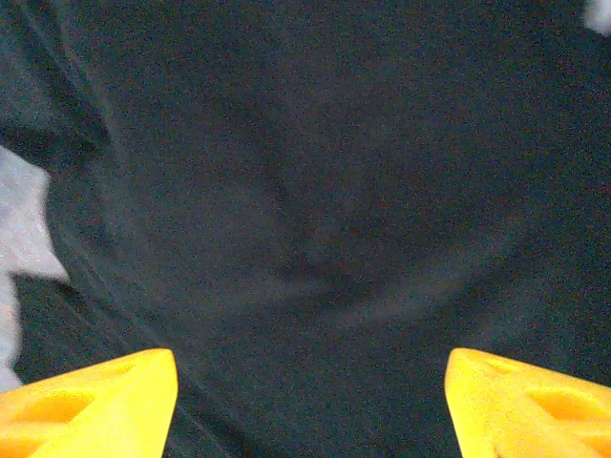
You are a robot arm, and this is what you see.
Q: How far is pixel (323, 327) from me, looking through this camera? [millimeters]
A: It's 268 millimeters away.
Q: Can you tell me whether pixel (88, 210) or pixel (265, 291) is closer to the camera?
A: pixel (265, 291)
Q: Could you estimate how far pixel (261, 387) is from the camera? [millimeters]
A: It's about 304 millimeters away.
Q: From the camera, how far is pixel (153, 149)? [millimeters]
A: Around 300 millimeters.
